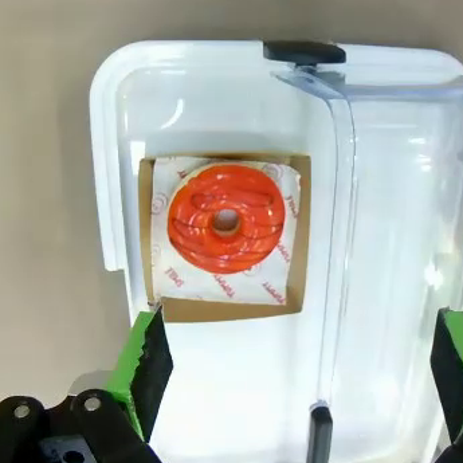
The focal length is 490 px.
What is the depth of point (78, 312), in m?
0.408
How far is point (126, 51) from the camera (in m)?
0.321
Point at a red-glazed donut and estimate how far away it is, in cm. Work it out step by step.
Pixel: (226, 187)
Opposite edges: (168, 218), (283, 218)
Apparent span = 283 - 168 = 115 px
Real span ≈ 8.8 cm
Distance from the camera = focal length · real span / apparent span = 490 · 8.8 / 115 = 37.5 cm
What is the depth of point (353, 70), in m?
0.363
